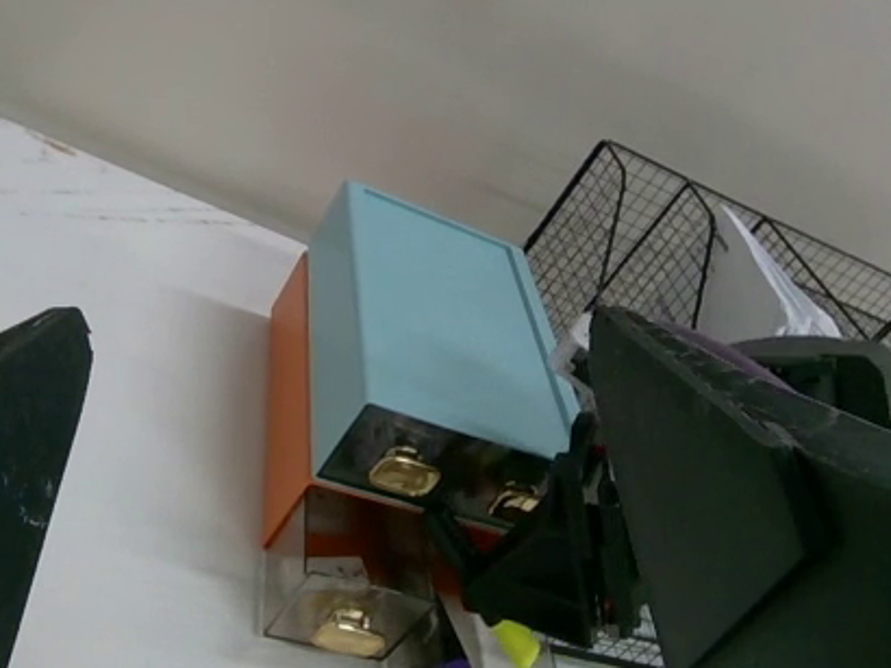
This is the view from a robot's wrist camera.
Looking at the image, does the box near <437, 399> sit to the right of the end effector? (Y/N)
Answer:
Y.
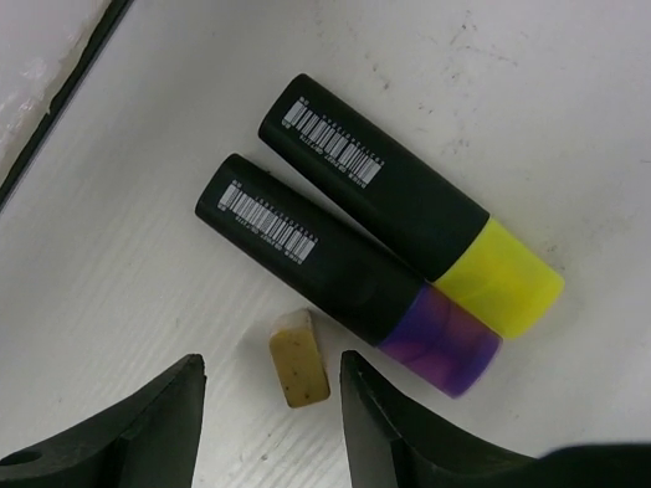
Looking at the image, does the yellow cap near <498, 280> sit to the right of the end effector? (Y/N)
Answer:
Y.
